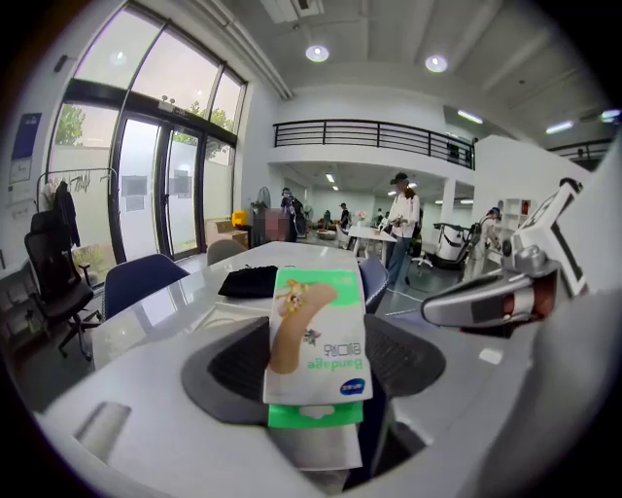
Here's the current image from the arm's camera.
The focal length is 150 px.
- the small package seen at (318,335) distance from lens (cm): 8.7
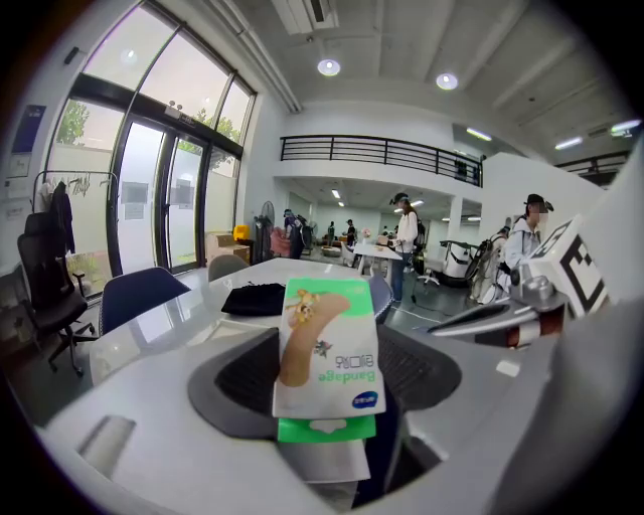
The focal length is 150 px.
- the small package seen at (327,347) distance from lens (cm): 8.7
